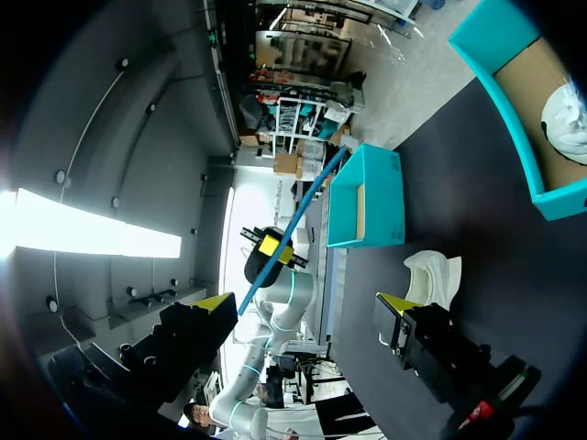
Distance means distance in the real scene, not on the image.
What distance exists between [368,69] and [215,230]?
16.525ft

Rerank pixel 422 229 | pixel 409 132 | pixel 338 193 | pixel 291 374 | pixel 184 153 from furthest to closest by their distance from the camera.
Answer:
pixel 291 374, pixel 184 153, pixel 409 132, pixel 338 193, pixel 422 229

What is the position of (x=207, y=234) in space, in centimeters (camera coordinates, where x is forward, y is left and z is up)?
(464.9, 261.6, -22.1)

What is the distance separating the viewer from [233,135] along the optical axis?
14.755 ft

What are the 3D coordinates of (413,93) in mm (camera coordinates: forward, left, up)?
(1390, -1086, 1352)

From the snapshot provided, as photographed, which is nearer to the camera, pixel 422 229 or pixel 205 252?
pixel 422 229

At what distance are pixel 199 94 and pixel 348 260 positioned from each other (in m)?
3.683

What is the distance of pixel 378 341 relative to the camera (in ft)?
1.808

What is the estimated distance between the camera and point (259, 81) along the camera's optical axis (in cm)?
241.1

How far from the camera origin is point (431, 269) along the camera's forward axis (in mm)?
295

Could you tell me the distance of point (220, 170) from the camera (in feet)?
16.083

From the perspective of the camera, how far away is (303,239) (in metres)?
2.205

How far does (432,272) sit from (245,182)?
17.251ft

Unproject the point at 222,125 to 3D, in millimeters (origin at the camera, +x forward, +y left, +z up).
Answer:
(3684, 1921, 2308)

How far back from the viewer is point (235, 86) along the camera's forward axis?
3181mm

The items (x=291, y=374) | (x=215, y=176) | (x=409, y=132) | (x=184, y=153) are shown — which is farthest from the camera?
(x=215, y=176)

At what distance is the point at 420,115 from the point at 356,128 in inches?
69.34

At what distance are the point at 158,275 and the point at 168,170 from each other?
1.991 meters

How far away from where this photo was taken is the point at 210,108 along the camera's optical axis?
9.677ft

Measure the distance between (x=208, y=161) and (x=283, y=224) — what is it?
2938 millimetres

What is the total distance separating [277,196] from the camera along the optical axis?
426.6 cm

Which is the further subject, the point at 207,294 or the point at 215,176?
the point at 215,176

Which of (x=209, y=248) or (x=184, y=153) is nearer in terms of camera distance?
(x=184, y=153)
